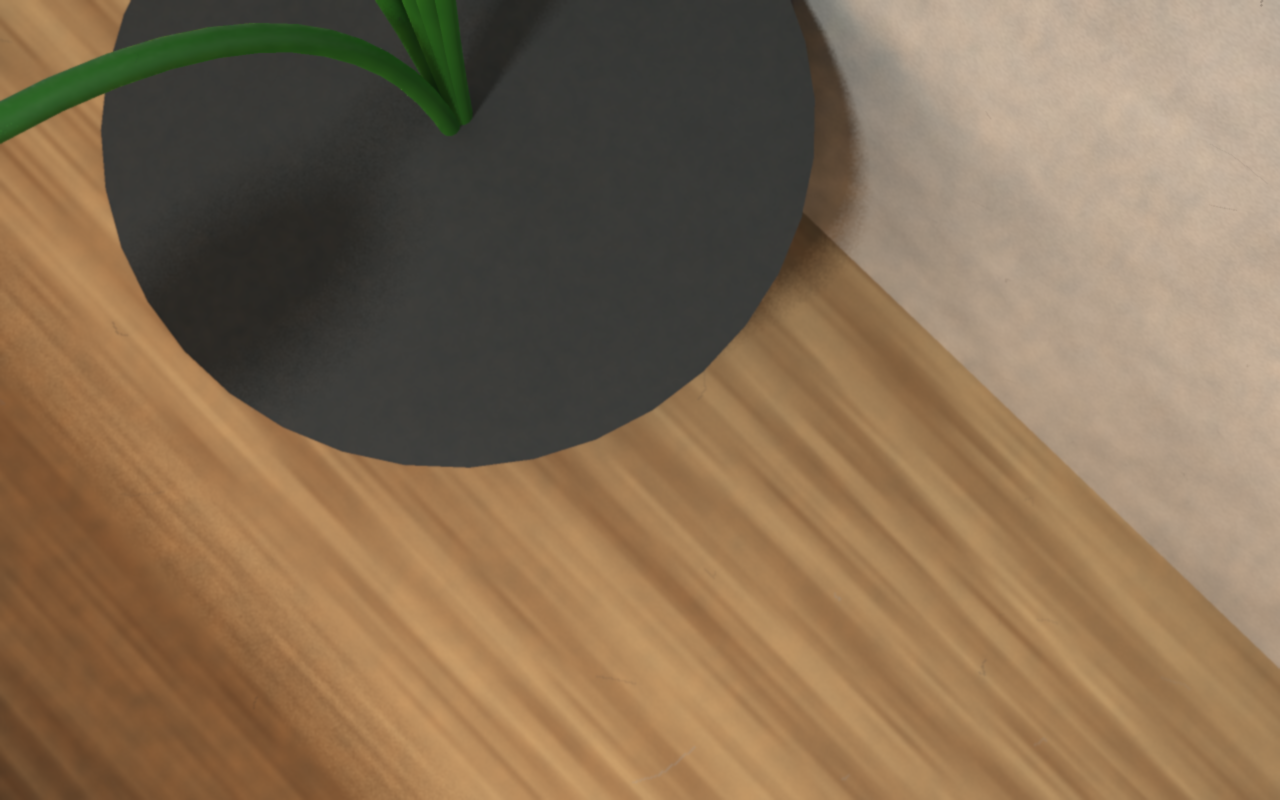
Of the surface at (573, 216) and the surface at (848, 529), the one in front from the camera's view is the surface at (573, 216).
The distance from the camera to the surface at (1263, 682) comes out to 40.5 cm.
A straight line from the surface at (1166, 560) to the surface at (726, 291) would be 17.6 cm long.
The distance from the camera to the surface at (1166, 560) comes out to 41.0 cm.
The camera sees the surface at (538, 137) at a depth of 30.2 cm.
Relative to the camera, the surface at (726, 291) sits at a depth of 29.7 cm.
